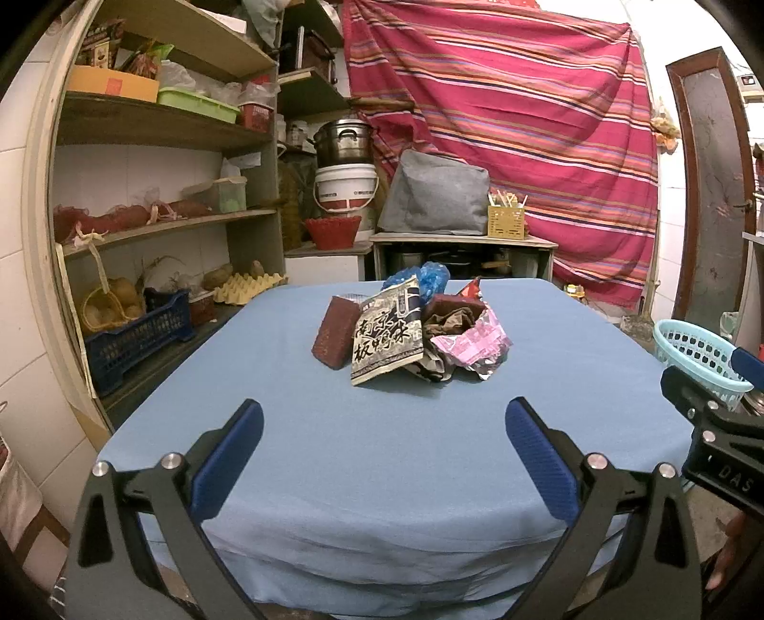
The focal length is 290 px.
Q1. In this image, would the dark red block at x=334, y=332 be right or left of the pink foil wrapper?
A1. left

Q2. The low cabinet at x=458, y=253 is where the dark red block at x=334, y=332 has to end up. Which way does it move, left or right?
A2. right

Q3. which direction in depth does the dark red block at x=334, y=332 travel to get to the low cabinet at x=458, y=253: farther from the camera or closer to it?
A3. farther

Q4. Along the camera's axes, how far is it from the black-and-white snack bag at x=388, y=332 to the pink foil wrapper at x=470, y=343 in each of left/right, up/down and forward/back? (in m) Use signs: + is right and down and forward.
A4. (0.090, 0.013, -0.002)

